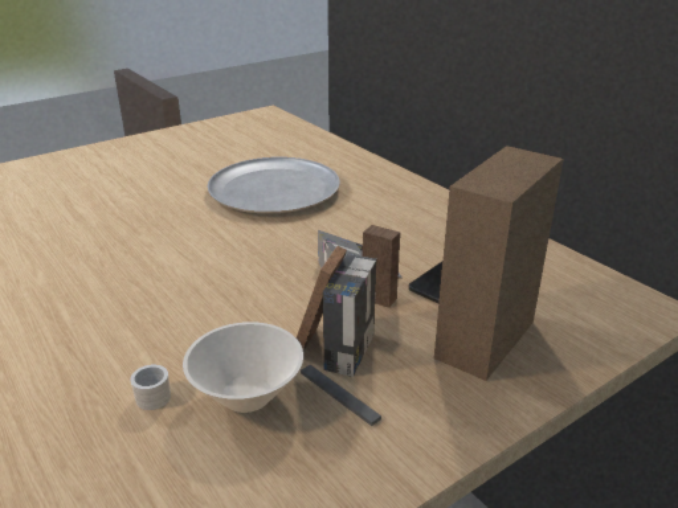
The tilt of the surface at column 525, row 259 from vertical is 0°.
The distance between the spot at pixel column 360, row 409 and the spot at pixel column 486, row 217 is 25 centimetres.
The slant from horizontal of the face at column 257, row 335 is 56°.
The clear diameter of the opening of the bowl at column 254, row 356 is 12 centimetres.
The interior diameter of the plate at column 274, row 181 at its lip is 24 centimetres.
